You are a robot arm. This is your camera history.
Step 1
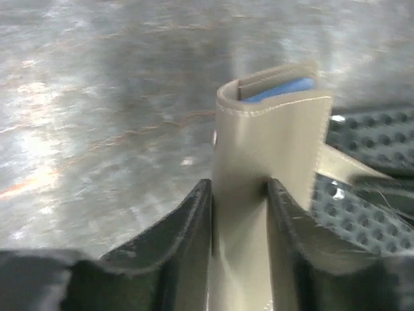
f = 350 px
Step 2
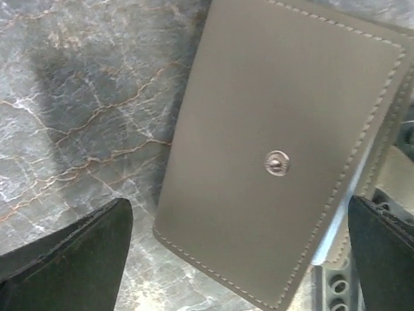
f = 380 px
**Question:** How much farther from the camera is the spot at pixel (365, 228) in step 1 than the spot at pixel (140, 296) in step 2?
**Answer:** 3.2 inches.

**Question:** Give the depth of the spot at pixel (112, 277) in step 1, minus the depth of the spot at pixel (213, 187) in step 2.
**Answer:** -4.0 inches.

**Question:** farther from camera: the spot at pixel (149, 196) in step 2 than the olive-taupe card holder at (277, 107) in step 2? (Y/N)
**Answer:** Y.

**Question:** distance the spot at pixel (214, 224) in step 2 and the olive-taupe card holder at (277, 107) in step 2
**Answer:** 2.0 inches.

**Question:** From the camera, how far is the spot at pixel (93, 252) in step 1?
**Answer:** 9.2 inches.

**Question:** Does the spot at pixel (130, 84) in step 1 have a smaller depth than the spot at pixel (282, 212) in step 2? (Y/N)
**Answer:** N.

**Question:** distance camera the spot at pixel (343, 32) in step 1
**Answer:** 9.6 inches.

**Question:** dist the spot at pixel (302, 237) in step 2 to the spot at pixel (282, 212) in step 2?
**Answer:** 0.4 inches.

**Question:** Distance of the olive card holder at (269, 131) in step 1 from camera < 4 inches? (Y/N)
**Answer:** N.

